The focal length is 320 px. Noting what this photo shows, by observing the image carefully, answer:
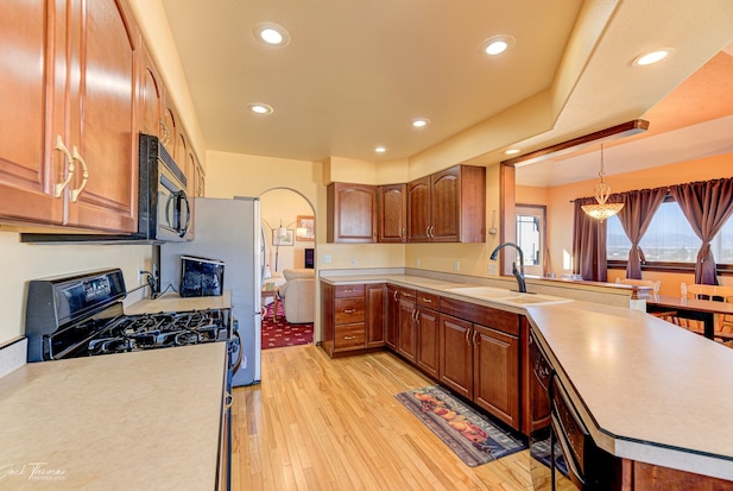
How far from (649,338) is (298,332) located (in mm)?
4079

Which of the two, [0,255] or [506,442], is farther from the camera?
[506,442]

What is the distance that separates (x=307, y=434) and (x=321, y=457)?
258 millimetres

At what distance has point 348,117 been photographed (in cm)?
267

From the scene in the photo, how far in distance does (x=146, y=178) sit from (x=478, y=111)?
2325 mm

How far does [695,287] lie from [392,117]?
415cm

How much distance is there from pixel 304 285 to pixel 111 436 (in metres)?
4.36

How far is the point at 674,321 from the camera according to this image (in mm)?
3740

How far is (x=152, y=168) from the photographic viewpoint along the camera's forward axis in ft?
3.62

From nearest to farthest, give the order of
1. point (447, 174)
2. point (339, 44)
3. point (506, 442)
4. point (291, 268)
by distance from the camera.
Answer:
1. point (339, 44)
2. point (506, 442)
3. point (447, 174)
4. point (291, 268)

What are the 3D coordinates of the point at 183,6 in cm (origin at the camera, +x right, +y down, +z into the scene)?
(-82, -107, 142)

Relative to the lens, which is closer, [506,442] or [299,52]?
[299,52]

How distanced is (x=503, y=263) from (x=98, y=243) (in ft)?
9.57

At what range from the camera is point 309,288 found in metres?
5.04

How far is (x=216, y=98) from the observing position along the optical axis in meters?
2.32

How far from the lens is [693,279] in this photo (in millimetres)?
4249

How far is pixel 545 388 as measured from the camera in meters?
1.43

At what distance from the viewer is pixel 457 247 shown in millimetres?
3502

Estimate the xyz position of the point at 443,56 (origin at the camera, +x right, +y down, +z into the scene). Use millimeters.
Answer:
(432, -1060, 1791)

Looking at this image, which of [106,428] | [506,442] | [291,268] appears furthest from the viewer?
[291,268]

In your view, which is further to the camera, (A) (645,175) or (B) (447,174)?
(A) (645,175)

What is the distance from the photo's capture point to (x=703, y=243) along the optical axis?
13.4ft

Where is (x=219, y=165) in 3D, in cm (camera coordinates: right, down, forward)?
(-168, -91, 363)
